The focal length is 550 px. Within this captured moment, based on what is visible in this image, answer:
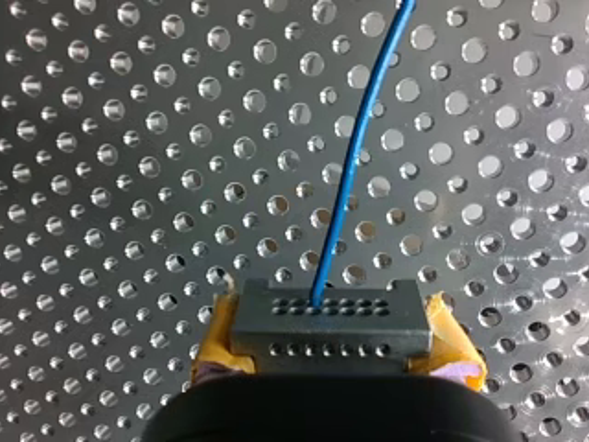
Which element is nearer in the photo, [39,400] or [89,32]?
[89,32]

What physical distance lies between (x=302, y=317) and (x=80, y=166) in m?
0.176

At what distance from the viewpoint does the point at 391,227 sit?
23.3 cm

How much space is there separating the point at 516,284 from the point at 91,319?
198mm

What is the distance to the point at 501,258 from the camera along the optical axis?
22.5 centimetres

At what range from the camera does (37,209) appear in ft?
0.874

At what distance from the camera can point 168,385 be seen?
0.894 ft

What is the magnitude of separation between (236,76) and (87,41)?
0.218 feet

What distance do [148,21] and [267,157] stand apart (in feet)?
0.243

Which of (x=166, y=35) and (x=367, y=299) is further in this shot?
(x=166, y=35)

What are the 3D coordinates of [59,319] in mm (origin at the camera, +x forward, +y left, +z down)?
(277, 115, 48)

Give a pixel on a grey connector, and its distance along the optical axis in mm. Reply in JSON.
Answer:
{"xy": [330, 319], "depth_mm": 116}

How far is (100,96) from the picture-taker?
248mm

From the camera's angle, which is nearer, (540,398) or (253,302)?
(253,302)

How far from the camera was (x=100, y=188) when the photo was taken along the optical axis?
0.844ft

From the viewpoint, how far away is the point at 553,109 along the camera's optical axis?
8.27 inches

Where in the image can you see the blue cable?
(352, 166)

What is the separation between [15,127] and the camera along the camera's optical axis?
10.23 inches

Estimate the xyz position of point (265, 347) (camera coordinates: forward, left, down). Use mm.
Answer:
(116, 6, 26)
